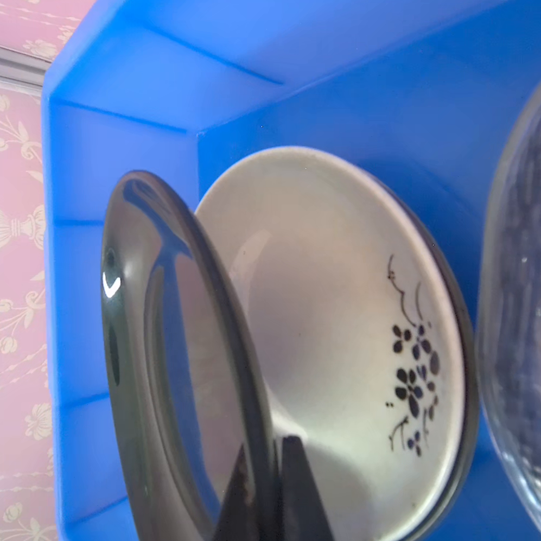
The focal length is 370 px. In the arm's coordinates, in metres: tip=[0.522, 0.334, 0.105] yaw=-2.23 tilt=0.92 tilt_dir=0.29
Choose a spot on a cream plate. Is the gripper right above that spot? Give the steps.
Cream plate: at (335, 327)
Going straight down, the gripper lands at: (383, 401)
Offset right in the picture ≈ -0.024 m
Offset up in the picture ≈ 0.022 m
Picture right, in the arm's axes = (cos(yaw), sin(yaw)) = (cos(-2.23), sin(-2.23)) = (-0.612, -0.790)
Picture up, in the arm's axes = (-sin(yaw), cos(yaw)) = (0.790, -0.612)
Move = offset right · picture right + offset up · picture up = -0.024 · (-0.612, -0.790) + 0.022 · (0.790, -0.612) = (0.032, 0.005) m
Goal = tip + move = (0.522, 0.334) + (0.032, 0.005) = (0.554, 0.339) m
Length of the move = √(0.032² + 0.005²) = 0.032 m
Lined up (within 0.02 m)? 0.032 ≥ 0.02, so no
